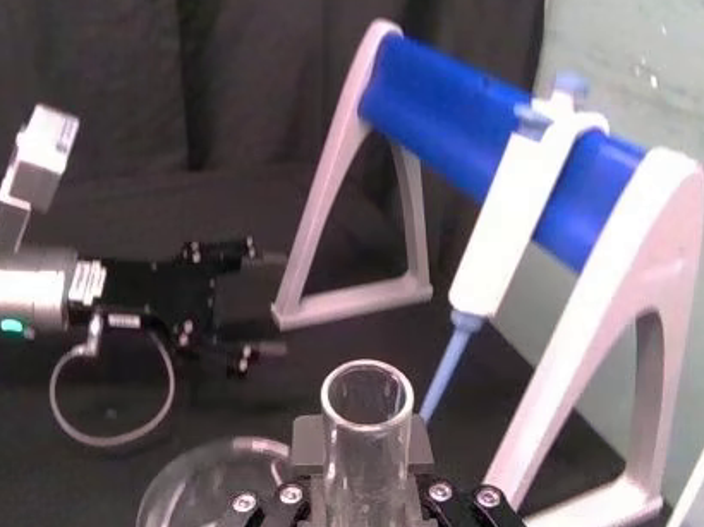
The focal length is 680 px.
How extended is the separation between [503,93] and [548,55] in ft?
1.938

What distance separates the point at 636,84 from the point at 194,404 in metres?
0.638

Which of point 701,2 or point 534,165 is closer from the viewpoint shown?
point 534,165

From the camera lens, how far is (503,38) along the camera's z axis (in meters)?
0.922

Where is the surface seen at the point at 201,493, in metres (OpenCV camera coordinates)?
(-0.078, 0.118, 0.351)

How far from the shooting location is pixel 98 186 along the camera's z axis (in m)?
0.838

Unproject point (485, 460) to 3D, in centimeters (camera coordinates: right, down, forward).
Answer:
(10.0, 14.9, 53.1)

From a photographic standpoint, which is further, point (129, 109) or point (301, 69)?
point (301, 69)

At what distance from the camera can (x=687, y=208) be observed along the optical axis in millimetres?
328

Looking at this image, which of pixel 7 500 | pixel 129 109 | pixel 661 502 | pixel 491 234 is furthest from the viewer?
pixel 129 109

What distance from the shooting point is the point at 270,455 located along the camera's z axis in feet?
1.168

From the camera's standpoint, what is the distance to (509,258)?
0.375 metres

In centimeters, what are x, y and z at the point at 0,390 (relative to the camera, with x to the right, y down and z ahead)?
(-27.8, 10.1, 52.4)

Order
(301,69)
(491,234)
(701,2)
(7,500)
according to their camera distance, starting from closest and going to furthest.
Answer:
(491,234) < (7,500) < (701,2) < (301,69)

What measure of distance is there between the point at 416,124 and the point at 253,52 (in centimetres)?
44.8

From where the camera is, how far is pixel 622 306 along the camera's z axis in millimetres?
343

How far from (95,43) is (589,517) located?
695 mm

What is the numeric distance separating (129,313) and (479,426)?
290 millimetres

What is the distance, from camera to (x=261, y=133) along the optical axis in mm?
923

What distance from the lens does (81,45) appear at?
0.761 metres

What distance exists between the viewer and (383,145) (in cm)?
99.7

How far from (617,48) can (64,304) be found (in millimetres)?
715

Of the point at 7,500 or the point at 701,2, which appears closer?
the point at 7,500
